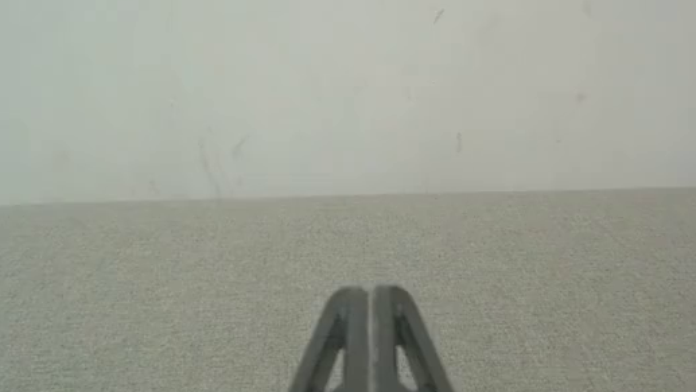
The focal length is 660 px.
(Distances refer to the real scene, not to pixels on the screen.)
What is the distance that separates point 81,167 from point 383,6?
34.6 centimetres

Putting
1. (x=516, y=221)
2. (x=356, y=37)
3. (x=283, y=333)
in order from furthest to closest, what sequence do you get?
1. (x=356, y=37)
2. (x=516, y=221)
3. (x=283, y=333)

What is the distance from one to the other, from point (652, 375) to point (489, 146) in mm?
415

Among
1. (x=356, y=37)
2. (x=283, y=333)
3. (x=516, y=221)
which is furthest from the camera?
(x=356, y=37)

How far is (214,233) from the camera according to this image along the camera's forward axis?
1.568ft

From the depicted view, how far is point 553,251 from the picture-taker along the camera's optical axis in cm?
42.9

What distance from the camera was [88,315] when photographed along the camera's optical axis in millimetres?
383

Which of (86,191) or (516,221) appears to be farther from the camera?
(86,191)

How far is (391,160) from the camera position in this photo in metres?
0.71

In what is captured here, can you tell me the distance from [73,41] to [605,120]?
53.5 cm

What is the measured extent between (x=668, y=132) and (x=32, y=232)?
61.7cm

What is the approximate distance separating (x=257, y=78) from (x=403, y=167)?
0.575ft

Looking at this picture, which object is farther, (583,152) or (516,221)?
(583,152)

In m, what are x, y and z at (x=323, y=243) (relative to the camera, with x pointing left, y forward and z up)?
(0.016, 0.455, -0.032)

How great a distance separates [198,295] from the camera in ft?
1.29

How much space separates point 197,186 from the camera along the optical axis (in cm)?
71.3

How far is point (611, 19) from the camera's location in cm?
64.8

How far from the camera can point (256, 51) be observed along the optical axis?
65.4cm

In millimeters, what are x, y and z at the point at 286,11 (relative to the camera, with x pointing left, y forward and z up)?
(57, 638, 174)

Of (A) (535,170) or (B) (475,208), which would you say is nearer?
(B) (475,208)

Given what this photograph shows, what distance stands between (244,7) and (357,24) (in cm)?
10.7

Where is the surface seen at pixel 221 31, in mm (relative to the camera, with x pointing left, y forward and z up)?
(119, 645, 156)

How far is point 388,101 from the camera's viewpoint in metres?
0.68
